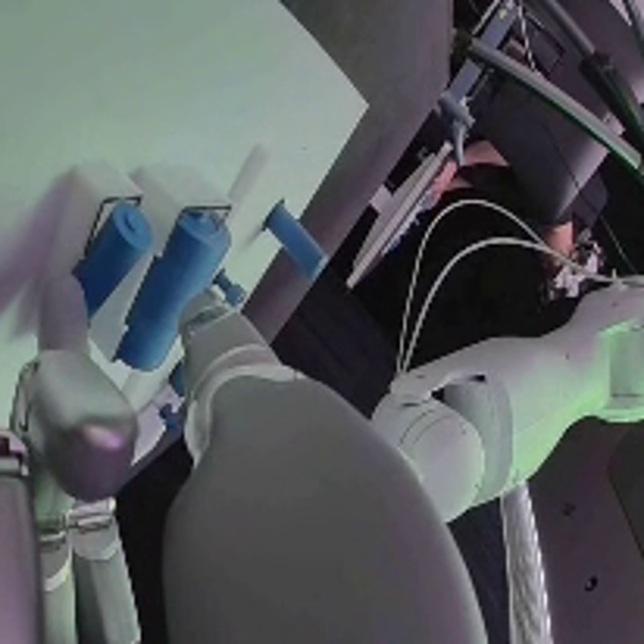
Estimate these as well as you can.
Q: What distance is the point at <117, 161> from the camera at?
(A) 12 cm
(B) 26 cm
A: A
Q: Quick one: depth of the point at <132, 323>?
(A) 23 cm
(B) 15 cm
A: B
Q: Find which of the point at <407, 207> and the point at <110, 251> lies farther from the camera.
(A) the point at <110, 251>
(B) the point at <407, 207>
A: B
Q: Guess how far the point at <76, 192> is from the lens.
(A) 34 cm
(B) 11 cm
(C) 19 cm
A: B
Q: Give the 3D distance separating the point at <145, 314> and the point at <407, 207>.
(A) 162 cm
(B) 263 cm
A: A
